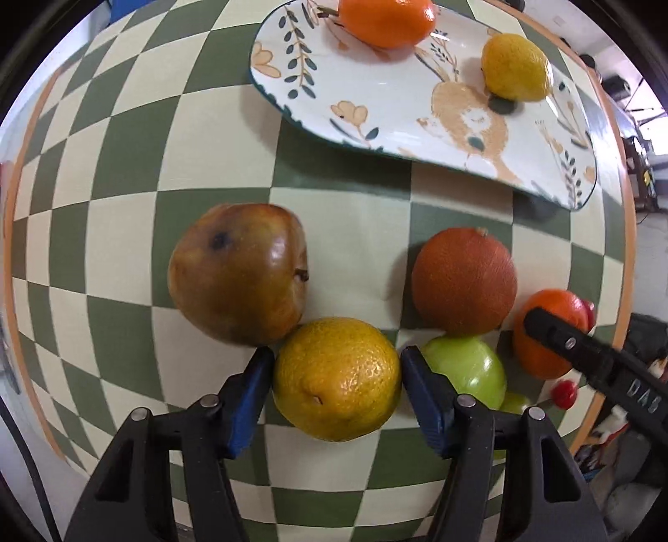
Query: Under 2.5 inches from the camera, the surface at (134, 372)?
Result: No
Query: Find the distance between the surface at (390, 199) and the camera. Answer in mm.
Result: 138 millimeters
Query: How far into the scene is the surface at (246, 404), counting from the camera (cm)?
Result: 7.4 centimeters
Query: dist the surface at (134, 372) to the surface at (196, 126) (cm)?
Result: 18.1 centimeters
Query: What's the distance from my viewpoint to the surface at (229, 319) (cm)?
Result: 8.3 centimeters
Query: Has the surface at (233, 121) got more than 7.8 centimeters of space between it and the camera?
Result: Yes
